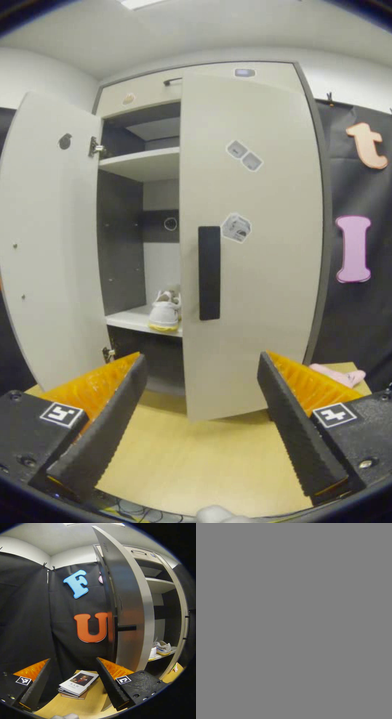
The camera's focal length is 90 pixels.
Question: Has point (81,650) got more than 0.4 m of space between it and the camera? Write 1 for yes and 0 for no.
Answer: 1

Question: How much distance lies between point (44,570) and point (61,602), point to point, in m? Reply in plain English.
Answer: Taking depth into account, point (44,570) and point (61,602) are 0.487 m apart.

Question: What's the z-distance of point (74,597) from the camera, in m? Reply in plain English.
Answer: The camera depth at point (74,597) is 0.823 m.

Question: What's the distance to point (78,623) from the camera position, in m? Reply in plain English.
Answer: Judging by eye, point (78,623) is 0.829 m from the camera.

